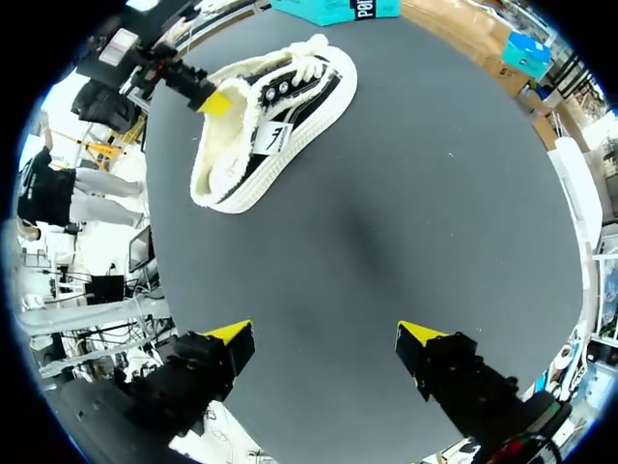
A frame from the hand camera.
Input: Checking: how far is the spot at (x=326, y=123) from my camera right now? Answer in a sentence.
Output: The range from the camera to the spot at (x=326, y=123) is 20.2 cm.
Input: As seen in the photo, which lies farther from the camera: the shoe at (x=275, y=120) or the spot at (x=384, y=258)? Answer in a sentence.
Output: Of the shoe at (x=275, y=120) and the spot at (x=384, y=258), the camera is farther from the spot at (x=384, y=258).
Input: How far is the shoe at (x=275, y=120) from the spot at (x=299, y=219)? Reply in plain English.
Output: Straight-line distance, the shoe at (x=275, y=120) to the spot at (x=299, y=219): 10.4 cm.
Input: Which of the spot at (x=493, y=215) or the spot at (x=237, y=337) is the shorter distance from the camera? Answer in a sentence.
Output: When the spot at (x=493, y=215) and the spot at (x=237, y=337) are compared by distance to the camera, the closer is the spot at (x=237, y=337).
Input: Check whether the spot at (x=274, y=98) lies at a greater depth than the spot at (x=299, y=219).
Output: no
